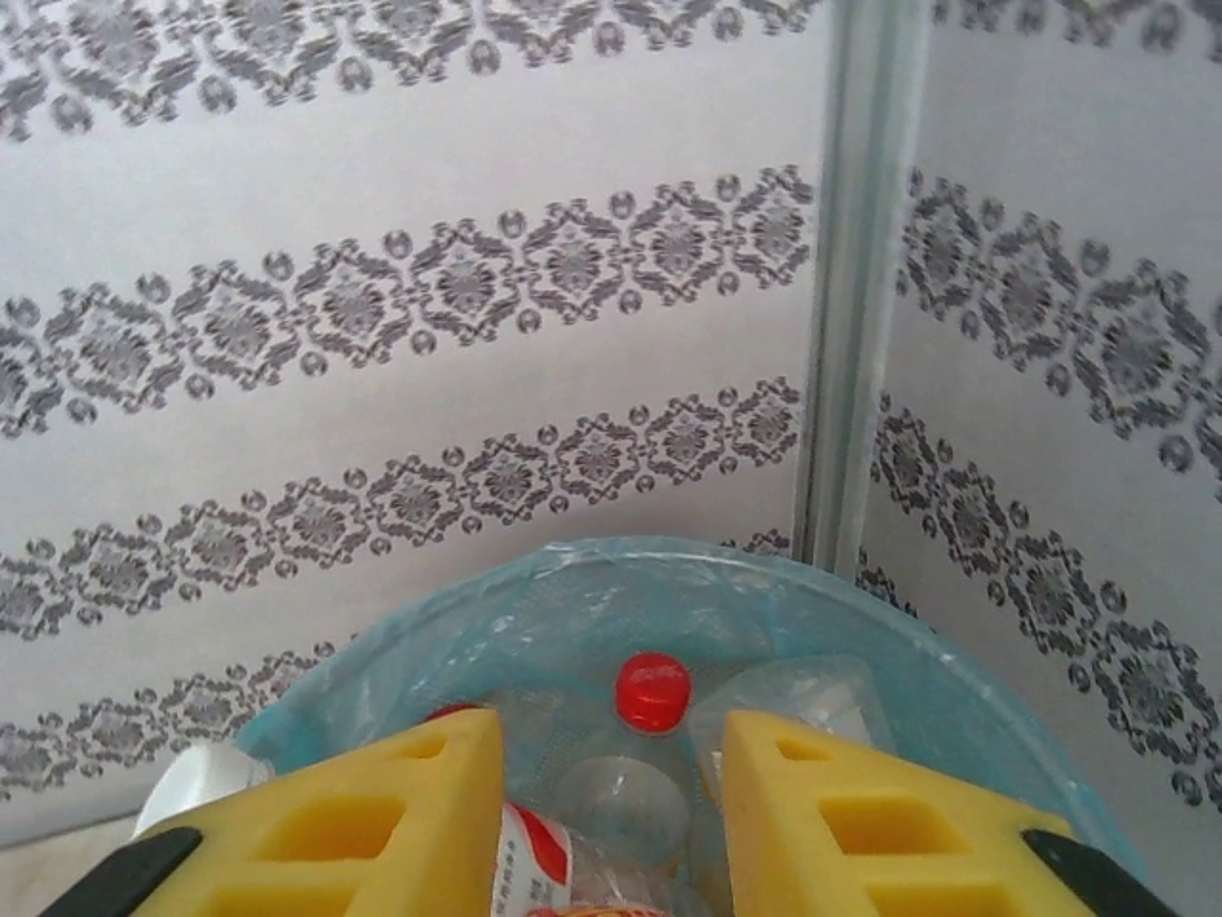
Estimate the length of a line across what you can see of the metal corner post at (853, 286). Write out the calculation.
Real size ≈ 4.5 cm
Edge pixels: (815, 283), (893, 291)
Size in the image = √((893 − 815)² + (291 − 283)²) = 78 px
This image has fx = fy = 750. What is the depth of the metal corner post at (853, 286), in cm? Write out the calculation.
Distance from the camera = focal length × real size / size in the image = 750 × 4.5 / 78 = 43.3 cm
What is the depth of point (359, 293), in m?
0.393
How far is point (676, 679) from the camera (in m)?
0.304
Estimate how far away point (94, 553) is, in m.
0.435
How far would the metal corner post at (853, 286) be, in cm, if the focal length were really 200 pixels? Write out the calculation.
Distance from the camera = focal length × real size / size in the image = 200 × 4.5 / 78 = 11.5 cm
